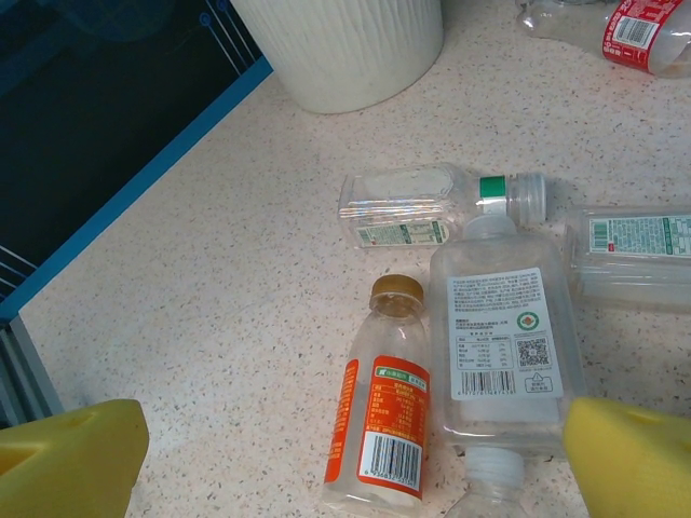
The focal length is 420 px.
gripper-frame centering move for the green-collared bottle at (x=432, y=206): 6.4 cm to the right, 3.3 cm down
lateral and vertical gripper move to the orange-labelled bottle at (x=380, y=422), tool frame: 1.7 cm to the right, 11.7 cm down
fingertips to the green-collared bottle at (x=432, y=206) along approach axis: 24.5 cm
